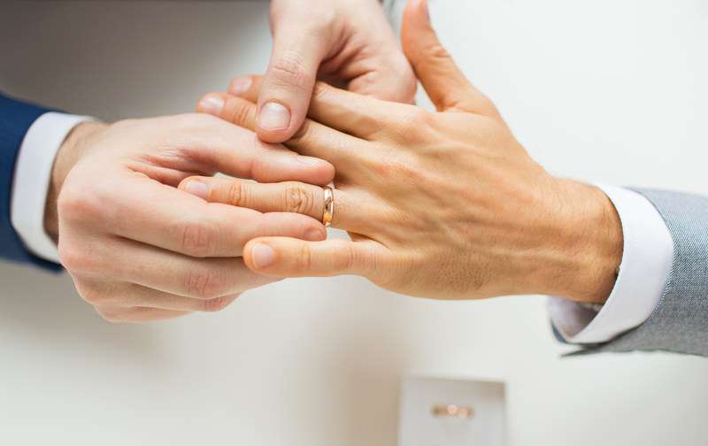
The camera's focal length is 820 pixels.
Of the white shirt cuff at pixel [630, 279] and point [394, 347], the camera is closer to the white shirt cuff at pixel [630, 279].
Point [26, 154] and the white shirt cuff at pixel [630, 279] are 31.7 cm apart.
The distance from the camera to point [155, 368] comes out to 47.5 cm.
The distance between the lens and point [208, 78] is 53.7 cm.
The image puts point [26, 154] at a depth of 43.6 cm.
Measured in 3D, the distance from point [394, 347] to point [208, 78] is 21.4 cm.
